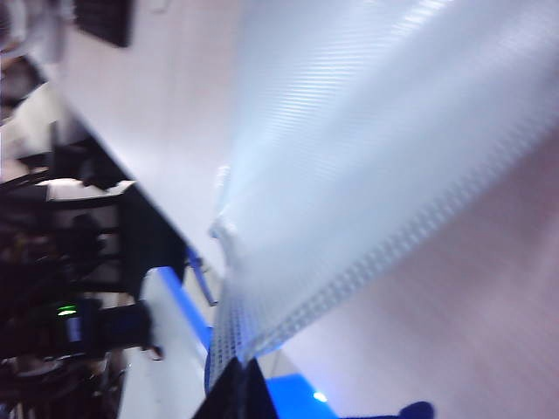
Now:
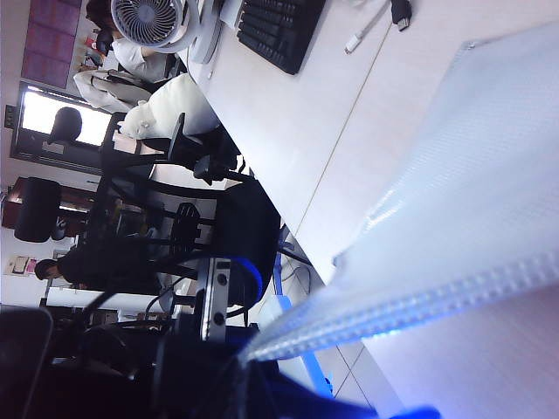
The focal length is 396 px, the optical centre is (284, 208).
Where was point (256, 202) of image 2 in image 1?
hidden
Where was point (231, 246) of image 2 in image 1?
[139, 248]
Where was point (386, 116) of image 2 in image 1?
[198, 65]
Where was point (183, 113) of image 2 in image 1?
[55, 122]
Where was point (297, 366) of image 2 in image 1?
[178, 324]
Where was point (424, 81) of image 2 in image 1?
[217, 24]
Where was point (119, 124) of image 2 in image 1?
out of view
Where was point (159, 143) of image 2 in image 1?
[40, 159]
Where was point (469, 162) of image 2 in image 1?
[254, 86]
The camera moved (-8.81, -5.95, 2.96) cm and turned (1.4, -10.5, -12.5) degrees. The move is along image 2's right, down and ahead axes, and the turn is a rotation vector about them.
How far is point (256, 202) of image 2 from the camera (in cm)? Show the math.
In image 1: hidden, so can't triangulate
Depth ≈ 156.2 cm
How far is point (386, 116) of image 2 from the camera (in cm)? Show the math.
In image 1: (198, 65)
Lens distortion: small
Corrected for the turn = (198, 65) rotated by (-1.4, 10.5, 12.5) degrees = (303, 71)
Shift in x = 303 − 386 = -83 px
Pixels from centre = 303 − 284 = 19 px
Depth = (focal length × move right − pixels from centre × move ahead) / shift = (396 × (-8.81) − 19 × 2.96) / (-83) = (-3488.76 − 56.24) / (-83) = -3545 / (-83) = 42.7 cm
